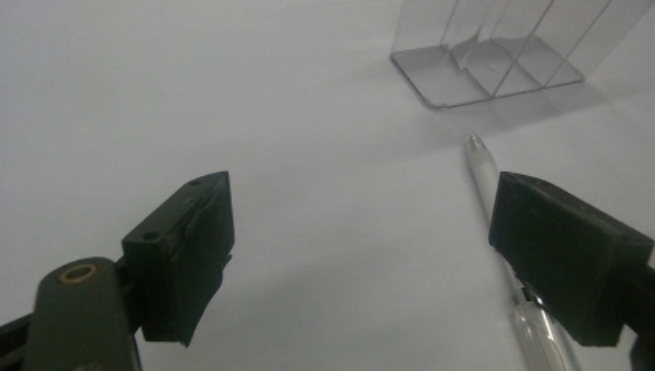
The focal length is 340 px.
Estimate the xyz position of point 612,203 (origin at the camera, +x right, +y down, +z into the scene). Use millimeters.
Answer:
(142, 9, 166)

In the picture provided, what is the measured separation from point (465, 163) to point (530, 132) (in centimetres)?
5.2

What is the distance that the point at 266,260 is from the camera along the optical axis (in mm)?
134

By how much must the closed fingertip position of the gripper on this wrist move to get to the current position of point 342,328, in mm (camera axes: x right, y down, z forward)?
(-5, 50, 10)

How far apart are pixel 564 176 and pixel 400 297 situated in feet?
0.38

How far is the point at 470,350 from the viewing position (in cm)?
12.1

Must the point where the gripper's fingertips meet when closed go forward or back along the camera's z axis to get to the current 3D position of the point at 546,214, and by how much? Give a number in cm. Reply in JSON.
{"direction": "back", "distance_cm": 3.2}

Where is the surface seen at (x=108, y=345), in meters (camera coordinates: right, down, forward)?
(-0.031, 0.022, 0.046)

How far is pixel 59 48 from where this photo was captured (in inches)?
7.82

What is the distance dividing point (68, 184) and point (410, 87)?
0.18 meters

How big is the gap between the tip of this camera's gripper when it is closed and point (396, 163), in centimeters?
6.4

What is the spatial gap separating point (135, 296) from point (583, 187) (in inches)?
7.89

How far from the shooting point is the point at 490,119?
0.20 m

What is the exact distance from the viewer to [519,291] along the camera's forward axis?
13.5 centimetres

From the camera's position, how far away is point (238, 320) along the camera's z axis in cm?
12.0

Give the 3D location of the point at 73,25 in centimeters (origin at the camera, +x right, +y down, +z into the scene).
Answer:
(-16.3, -10.2, 21.3)

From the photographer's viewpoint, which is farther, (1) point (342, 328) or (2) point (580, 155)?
(2) point (580, 155)

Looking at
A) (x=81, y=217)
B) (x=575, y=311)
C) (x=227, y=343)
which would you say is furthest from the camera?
(x=81, y=217)

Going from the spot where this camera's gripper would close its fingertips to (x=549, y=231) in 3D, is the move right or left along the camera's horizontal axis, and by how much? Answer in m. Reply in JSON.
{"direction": "right", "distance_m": 0.042}

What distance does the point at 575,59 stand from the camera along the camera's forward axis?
200mm

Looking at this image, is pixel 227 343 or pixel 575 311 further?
pixel 227 343

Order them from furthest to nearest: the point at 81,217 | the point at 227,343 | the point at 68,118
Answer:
1. the point at 68,118
2. the point at 81,217
3. the point at 227,343

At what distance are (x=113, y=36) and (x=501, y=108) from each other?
9.67 inches

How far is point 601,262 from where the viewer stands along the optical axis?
0.07m

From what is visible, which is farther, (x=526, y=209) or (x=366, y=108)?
(x=366, y=108)

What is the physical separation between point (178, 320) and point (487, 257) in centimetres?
12.4

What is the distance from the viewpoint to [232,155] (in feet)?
0.54
